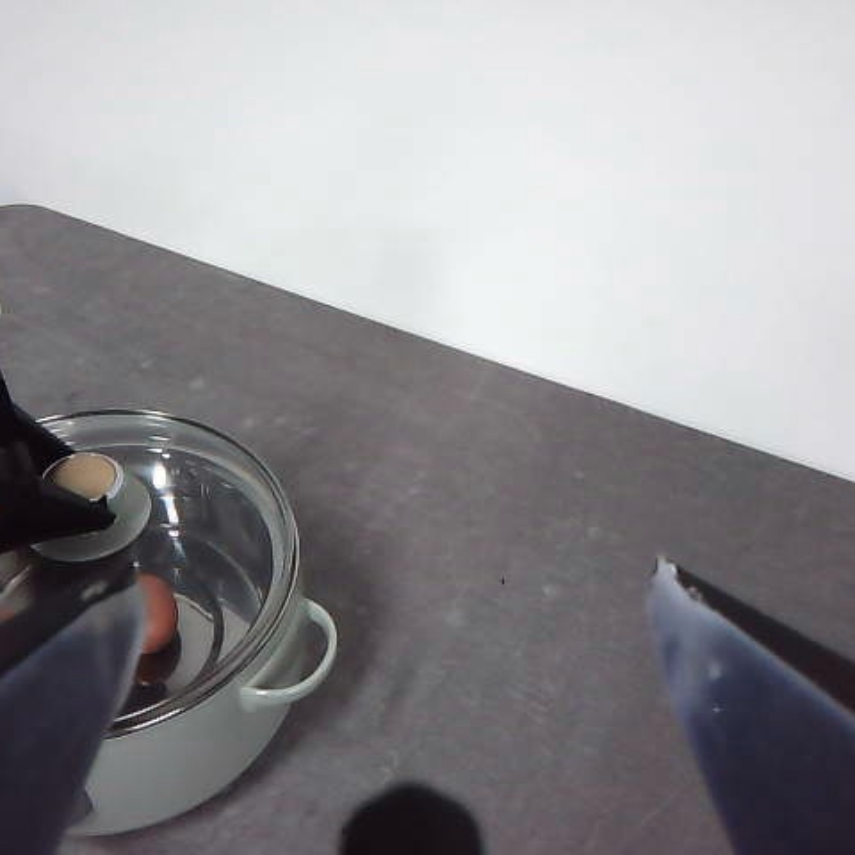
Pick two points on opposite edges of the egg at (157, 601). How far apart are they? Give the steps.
Actual size ≈ 4.6 cm
Opposite edges: (156, 575), (160, 648)
Apparent size = √((160 − 156)² + (648 − 575)²) = 73 px
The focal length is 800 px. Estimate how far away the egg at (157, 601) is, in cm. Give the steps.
Distance = focal length × actual size / apparent size = 800 × 4.6 / 73 = 50.4 cm
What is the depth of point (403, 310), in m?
0.918
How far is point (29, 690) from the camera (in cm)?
9.6
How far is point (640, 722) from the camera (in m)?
0.597
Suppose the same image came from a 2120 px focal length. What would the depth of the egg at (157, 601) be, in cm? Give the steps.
Distance = focal length × actual size / apparent size = 2120 × 4.6 / 73 = 133.6 cm
